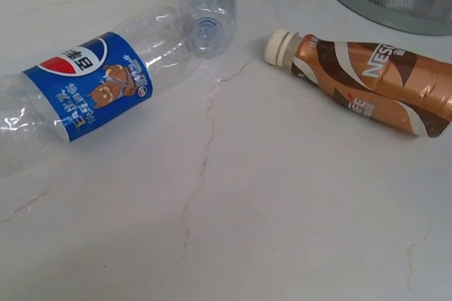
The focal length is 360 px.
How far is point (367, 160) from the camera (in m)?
0.298
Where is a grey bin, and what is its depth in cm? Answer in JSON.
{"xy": [419, 5], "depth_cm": 37.1}
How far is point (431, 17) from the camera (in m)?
0.377
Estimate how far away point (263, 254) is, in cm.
24.8
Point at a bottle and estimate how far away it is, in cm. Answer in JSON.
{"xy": [21, 116], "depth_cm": 23.7}
